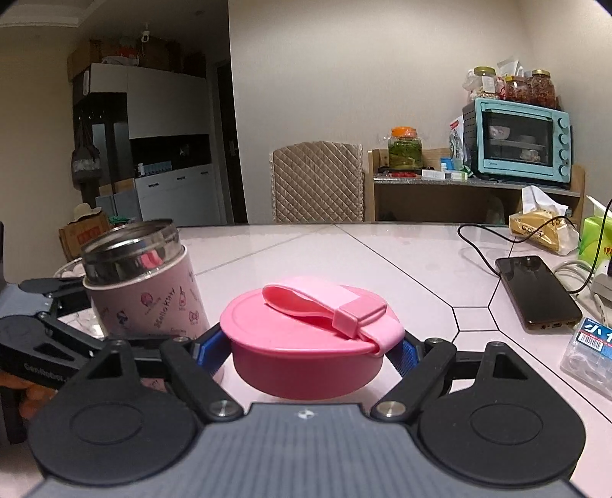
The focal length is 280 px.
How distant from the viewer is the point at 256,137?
139.4 cm

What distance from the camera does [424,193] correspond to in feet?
3.66

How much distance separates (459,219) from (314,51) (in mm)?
1057

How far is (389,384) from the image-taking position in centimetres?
19.3

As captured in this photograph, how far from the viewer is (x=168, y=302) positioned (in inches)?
6.33

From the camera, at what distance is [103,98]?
5.321 feet

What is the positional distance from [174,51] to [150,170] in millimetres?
1276

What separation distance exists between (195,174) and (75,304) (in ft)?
9.49

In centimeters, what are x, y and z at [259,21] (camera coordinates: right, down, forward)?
(-26.0, -127.5, 112.9)

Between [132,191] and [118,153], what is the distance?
395 mm

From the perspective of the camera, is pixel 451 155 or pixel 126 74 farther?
pixel 126 74

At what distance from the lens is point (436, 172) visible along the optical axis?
910mm

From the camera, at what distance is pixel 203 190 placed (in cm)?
287.8

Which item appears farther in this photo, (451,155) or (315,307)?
(451,155)

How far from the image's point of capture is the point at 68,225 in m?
1.50

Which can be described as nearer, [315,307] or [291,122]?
[315,307]

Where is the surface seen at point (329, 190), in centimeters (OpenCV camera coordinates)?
(9.5, -29.5, 121.8)

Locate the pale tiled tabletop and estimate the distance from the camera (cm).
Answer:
[383, 253], 43.7 cm
